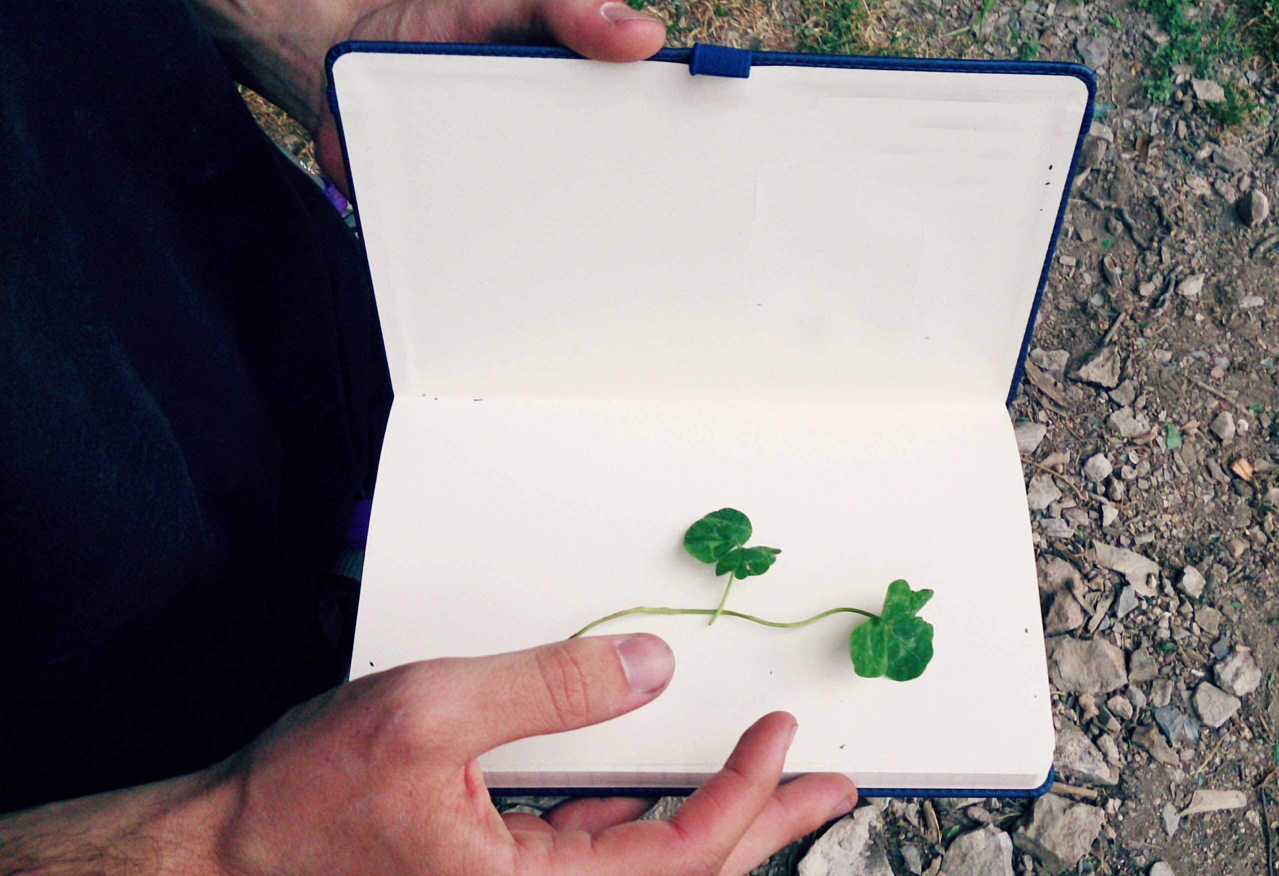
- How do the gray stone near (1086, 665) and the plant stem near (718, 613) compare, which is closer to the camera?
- It's the plant stem.
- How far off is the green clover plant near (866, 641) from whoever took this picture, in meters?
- Looks like 0.317 meters.
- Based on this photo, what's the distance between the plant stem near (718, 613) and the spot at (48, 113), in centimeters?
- Somewhere around 23.6 centimeters.
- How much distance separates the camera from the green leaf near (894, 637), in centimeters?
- 31.7 centimeters, roughly.
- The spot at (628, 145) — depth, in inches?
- The depth is 12.4 inches.
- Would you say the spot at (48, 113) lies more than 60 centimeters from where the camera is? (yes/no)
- no
